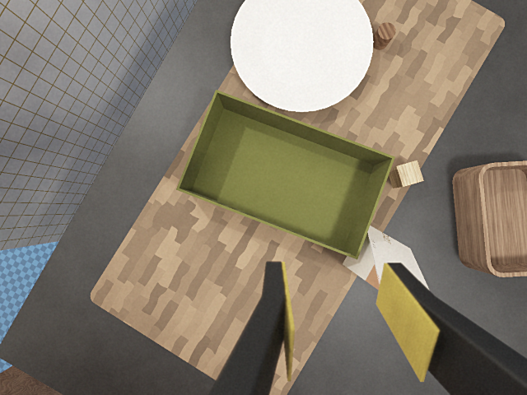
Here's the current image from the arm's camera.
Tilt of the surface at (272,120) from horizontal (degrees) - 90 deg
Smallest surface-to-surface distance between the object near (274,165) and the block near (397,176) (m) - 0.02 metres
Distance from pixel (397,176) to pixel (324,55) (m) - 0.21 metres
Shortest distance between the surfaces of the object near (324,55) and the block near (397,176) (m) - 0.12 metres
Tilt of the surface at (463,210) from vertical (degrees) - 0 deg
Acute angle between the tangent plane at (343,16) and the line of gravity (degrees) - 65 deg
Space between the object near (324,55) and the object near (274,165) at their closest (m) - 0.02 metres
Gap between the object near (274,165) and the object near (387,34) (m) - 0.17 metres
